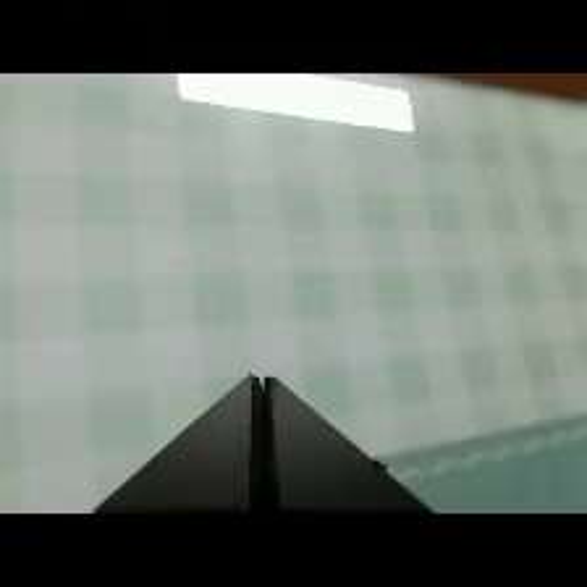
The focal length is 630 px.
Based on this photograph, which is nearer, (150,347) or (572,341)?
(150,347)

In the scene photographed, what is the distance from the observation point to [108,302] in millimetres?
411

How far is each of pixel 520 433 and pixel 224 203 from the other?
12.64 inches

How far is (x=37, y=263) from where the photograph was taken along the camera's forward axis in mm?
397

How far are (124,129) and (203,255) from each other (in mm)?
107

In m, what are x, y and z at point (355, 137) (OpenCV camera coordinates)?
(0.072, -0.146, 0.554)

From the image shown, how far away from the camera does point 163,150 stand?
1.517ft

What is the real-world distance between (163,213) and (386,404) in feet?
0.729

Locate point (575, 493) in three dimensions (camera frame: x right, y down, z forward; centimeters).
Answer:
(26.6, 16.8, 55.6)

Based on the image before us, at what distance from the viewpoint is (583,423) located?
0.583 metres

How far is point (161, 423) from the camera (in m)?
0.404

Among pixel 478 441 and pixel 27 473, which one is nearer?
pixel 27 473

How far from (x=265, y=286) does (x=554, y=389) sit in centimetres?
29.9

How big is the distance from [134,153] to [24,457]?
0.722 ft

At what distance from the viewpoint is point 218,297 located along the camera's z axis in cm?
44.8

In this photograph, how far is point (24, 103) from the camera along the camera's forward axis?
0.421m

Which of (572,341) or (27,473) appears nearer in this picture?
(27,473)

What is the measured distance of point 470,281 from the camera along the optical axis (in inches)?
22.28

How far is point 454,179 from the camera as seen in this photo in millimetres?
594

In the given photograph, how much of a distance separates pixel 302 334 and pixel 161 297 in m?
0.110

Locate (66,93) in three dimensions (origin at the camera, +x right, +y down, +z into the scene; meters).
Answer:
(-0.145, -0.148, 0.441)
